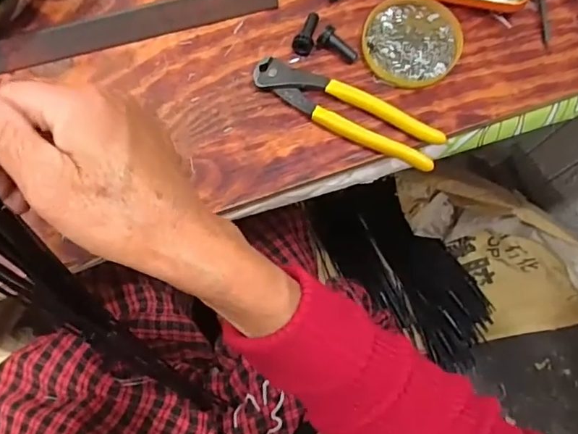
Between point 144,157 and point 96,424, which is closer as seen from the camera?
point 144,157

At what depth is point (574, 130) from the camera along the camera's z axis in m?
1.103

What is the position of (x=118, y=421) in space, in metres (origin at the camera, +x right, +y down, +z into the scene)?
(-0.177, 0.210, 0.504)

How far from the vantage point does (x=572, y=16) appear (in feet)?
1.599

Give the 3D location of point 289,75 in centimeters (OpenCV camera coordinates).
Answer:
(-0.1, -11.9, 43.3)

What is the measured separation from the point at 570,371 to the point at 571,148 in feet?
1.548

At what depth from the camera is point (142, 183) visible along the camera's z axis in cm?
21.6

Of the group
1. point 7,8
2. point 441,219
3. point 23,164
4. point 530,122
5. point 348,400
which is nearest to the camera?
point 23,164

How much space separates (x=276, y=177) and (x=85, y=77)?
19.1 centimetres

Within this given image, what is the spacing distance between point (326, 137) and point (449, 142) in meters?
0.115

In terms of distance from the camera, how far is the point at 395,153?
426 mm

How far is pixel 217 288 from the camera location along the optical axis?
226mm

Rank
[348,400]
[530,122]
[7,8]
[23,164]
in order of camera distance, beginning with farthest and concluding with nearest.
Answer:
[530,122] > [7,8] > [348,400] > [23,164]

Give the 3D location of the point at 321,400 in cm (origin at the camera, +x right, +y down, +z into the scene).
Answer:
(1.7, 9.7, 26.7)

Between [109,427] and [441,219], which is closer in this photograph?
[109,427]

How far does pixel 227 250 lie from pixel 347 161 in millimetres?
225

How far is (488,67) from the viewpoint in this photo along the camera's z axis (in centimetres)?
46.3

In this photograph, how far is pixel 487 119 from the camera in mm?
452

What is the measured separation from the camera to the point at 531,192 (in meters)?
1.256

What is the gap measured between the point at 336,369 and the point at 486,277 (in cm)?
103.8

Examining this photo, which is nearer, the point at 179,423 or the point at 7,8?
the point at 7,8

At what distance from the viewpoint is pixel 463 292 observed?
3.704 feet

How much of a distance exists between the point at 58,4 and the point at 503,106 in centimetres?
40.8
